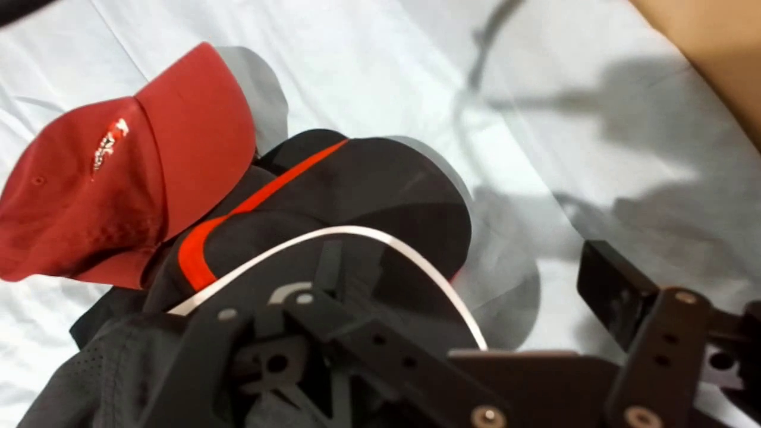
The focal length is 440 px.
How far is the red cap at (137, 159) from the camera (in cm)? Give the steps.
Physical size ≈ 19.9 cm
Opposite edges: (29, 275), (225, 65)
Size in pixels = √((225 − 29)² + (275 − 65)²) = 287 px
Depth = focal length × physical size ÷ size in pixels = 440 × 19.9 ÷ 287 = 30.5 cm
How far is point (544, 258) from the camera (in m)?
0.280
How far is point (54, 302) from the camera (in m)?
0.466
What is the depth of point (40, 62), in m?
0.493
